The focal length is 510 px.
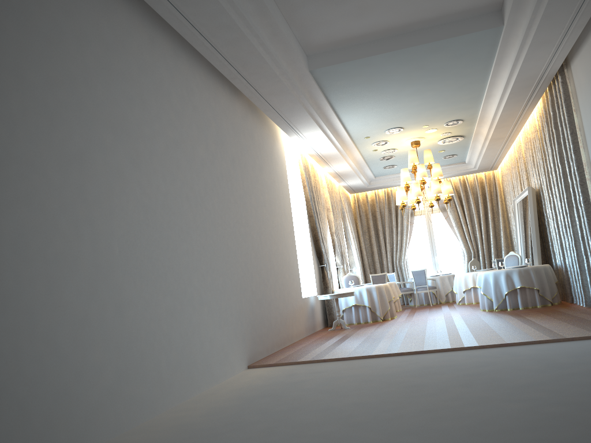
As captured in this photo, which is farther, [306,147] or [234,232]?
[306,147]

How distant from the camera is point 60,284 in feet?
12.4

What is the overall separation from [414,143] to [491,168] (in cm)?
499

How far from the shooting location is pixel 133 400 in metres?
4.40

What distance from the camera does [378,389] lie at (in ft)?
15.3

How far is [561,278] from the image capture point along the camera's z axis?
11.0 metres

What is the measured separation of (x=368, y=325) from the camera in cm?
1102

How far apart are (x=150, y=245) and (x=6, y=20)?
2.27 m

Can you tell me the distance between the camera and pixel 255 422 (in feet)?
13.2

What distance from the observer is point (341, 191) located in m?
16.7

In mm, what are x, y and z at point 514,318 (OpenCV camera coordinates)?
(3779, 1678, 8830)

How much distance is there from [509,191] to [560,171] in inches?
258

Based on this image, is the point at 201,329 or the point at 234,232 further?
the point at 234,232

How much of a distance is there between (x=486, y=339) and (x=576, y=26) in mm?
4475

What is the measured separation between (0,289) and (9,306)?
13cm

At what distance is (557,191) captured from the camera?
10129mm

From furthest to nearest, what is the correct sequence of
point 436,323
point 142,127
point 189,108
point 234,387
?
point 436,323, point 189,108, point 234,387, point 142,127

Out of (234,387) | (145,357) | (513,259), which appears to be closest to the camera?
(145,357)

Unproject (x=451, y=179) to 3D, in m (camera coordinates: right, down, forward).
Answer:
(5.32, -1.45, 17.45)

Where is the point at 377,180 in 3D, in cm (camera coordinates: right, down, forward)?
(277, -137, 1723)

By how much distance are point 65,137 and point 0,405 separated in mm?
2028

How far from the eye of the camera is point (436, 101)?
1026cm

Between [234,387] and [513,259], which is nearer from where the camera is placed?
[234,387]
